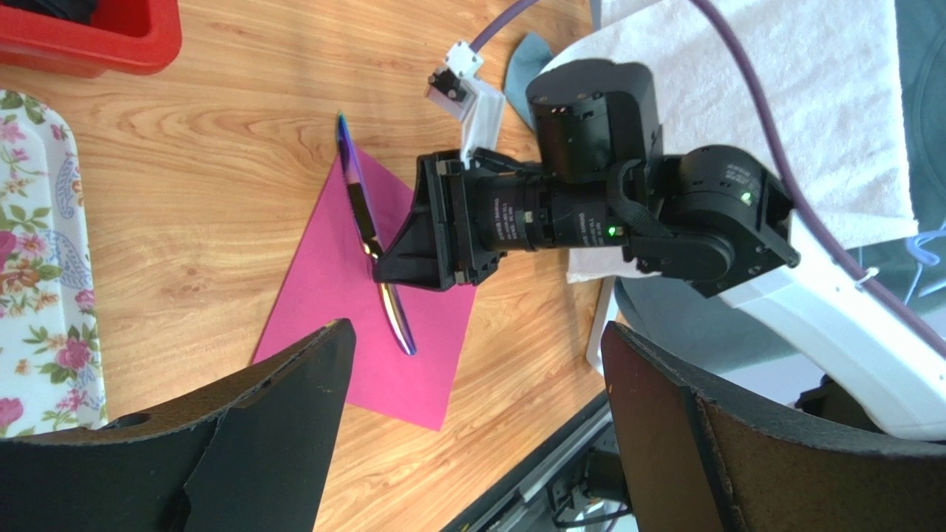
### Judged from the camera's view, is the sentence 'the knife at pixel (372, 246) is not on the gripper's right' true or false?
true

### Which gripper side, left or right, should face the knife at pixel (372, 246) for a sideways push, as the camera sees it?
left

